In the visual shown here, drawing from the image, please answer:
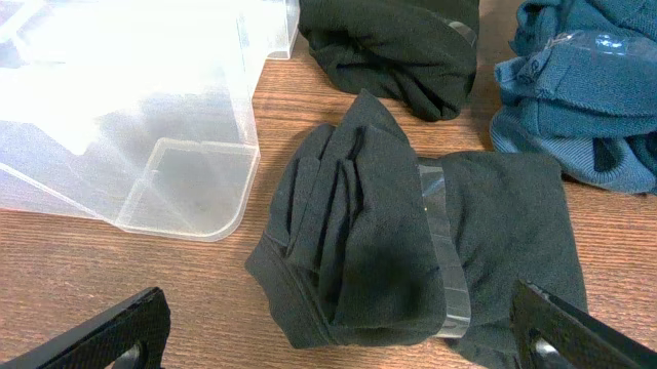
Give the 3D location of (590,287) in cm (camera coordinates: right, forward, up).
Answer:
(14.8, 18.4, -5.8)

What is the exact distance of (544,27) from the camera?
0.23 metres

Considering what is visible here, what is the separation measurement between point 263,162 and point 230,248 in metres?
0.07

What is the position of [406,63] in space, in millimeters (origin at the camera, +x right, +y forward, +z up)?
(56, 230, 83)

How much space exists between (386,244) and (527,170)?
0.10 metres

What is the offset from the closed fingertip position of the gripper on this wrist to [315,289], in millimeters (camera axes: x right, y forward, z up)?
(-5, 68, -17)

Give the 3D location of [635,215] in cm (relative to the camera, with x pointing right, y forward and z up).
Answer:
(19.4, 20.6, -2.0)

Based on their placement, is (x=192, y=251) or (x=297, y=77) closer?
(x=192, y=251)

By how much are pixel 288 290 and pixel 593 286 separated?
17.0 centimetres

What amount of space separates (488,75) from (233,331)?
269 mm

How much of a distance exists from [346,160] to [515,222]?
94mm

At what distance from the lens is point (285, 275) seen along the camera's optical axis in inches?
6.56

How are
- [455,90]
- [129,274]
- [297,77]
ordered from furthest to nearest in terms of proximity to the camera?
[297,77], [455,90], [129,274]

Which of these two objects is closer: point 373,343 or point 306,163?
point 373,343

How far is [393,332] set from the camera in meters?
0.15

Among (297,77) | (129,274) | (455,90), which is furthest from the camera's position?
(297,77)

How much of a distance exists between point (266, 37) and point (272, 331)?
0.737ft

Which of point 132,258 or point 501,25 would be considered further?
point 501,25

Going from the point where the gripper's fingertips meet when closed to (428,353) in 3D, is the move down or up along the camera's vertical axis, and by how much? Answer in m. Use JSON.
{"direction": "down", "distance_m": 0.053}

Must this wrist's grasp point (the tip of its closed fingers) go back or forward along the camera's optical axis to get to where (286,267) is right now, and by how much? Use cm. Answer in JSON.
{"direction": "forward", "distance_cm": 7.3}

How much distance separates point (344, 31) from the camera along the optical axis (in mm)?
235

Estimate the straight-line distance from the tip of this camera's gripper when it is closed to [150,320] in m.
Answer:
0.04

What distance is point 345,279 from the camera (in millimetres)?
150

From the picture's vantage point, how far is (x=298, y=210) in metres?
0.17

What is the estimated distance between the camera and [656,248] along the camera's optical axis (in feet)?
0.64

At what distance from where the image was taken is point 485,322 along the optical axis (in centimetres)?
15.0

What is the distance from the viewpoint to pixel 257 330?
0.586 feet
